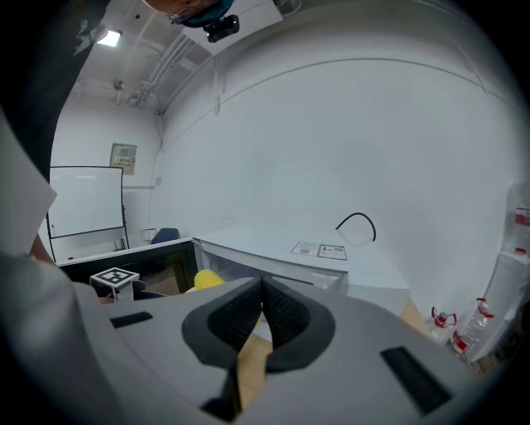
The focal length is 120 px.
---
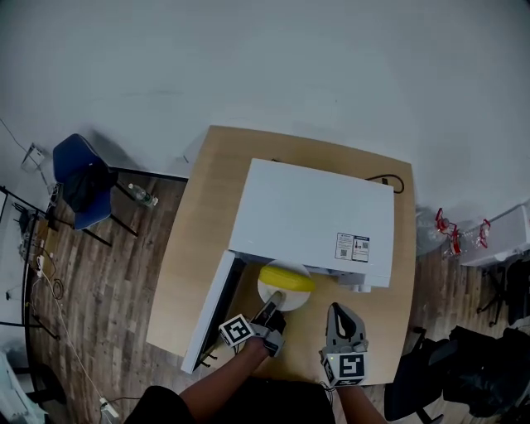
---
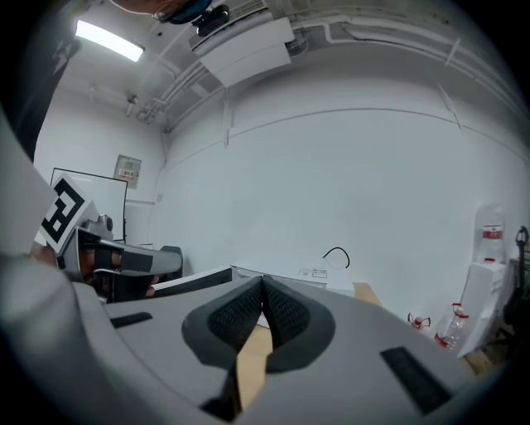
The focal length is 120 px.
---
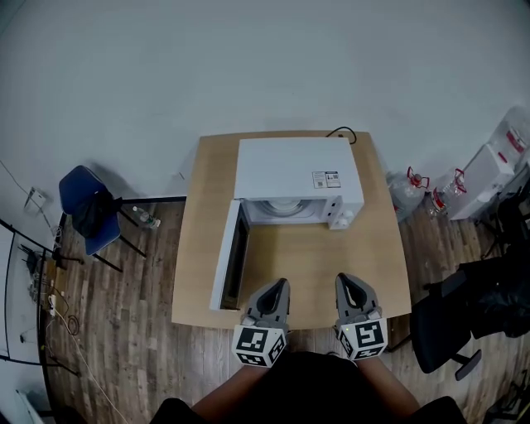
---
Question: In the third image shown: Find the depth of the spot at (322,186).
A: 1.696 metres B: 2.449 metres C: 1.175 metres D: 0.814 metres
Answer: D

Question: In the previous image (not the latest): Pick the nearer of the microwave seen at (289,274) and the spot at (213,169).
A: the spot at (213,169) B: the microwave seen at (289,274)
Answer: B

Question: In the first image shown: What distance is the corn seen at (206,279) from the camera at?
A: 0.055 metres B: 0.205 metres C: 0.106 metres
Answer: B

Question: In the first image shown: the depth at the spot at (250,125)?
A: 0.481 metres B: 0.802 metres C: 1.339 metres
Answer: B

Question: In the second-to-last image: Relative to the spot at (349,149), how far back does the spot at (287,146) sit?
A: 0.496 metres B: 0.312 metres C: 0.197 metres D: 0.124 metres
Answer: C

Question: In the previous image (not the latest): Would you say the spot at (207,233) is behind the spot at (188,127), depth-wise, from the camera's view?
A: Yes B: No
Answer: B

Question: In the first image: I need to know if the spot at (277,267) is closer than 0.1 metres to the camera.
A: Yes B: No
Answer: B

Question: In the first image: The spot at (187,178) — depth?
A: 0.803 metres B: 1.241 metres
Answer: B

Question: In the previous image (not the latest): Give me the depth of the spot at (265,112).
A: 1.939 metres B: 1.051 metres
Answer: B

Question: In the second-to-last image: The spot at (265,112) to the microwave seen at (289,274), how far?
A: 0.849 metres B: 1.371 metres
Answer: B

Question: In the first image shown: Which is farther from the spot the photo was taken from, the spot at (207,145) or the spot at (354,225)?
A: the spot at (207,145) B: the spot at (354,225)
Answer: A

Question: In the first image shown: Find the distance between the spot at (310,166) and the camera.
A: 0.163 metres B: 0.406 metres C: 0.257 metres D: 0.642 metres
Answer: D

